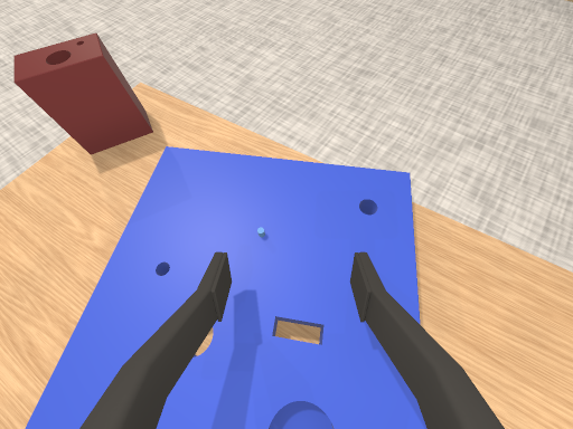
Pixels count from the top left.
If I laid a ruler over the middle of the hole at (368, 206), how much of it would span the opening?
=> 1.4 cm
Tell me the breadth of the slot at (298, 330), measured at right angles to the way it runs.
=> 1.1 cm
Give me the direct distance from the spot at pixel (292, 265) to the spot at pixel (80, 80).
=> 22.1 cm
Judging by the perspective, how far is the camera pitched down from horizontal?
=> 62°
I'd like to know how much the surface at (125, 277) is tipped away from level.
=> 0°
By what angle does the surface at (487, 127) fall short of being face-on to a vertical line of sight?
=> 0°
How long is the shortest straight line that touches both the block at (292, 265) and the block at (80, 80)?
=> 5.3 cm
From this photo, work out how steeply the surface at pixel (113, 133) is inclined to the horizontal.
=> 90°
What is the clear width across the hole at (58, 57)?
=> 1.9 cm
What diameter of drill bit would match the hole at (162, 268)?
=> 1.0 cm
